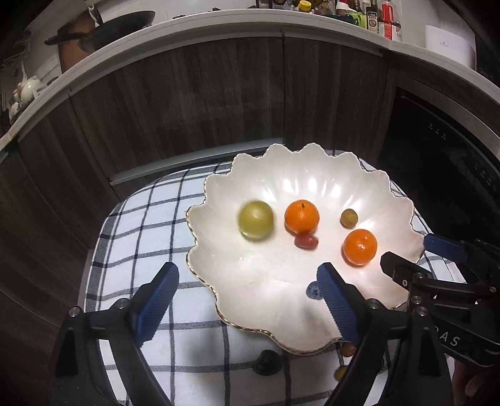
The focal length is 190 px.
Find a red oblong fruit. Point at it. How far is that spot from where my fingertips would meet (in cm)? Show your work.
Where the fingertips would meet: pixel (247, 262), depth ≈ 13.1 cm
Red oblong fruit: pixel (307, 241), depth ≈ 23.0 cm
Ahead = object depth - fingertip depth = 23.0 - 13.1 = 9.9 cm
Right of the fingertips ≈ 7.3 cm
Down from the fingertips ≈ 0.1 cm
Straight-line distance = √(ahead² + right² + down²) = √(9.9² + 7.3² + 0.1²) = 12.3 cm
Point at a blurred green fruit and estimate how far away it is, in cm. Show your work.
Pixel: (256, 220)
Opposite edges: (255, 200), (255, 241)
Apparent span = 241 - 200 = 41 px
True span ≈ 5.0 cm
Depth = focal length × true span / apparent span = 190 × 5.0 / 41 = 23.2 cm
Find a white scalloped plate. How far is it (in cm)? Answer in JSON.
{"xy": [312, 175], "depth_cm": 29.5}
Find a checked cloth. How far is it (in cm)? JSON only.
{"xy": [150, 219], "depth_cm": 29.7}
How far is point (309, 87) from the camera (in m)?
0.437
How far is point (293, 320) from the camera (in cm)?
17.2
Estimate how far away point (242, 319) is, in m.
0.142
